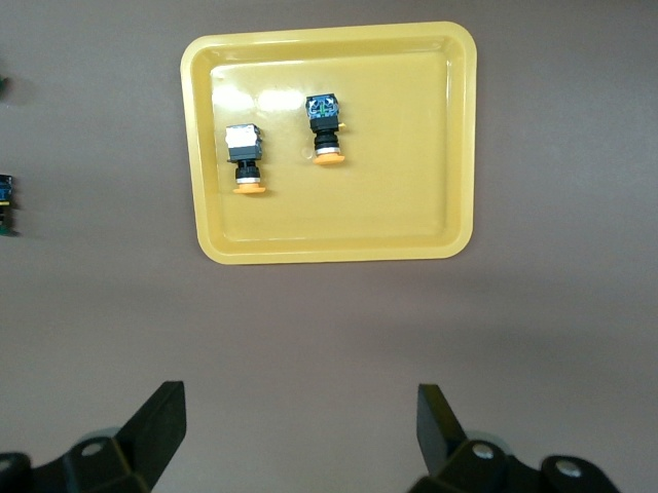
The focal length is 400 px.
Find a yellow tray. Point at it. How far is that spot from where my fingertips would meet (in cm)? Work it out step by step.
Where the fingertips would meet: pixel (305, 392), depth ~ 16.4 cm
Yellow tray: pixel (398, 199), depth ~ 50.1 cm
Ahead = object depth - fingertip depth = 50.1 - 16.4 = 33.7 cm
Right of the fingertips ~ 9.5 cm
Down from the fingertips ~ -12.1 cm
Straight-line distance = sqrt(ahead**2 + right**2 + down**2) = sqrt(33.7**2 + 9.5**2 + (-12.1)**2) = 37.0 cm
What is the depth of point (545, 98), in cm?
46.8
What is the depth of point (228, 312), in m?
0.539
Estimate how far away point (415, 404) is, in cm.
55.0
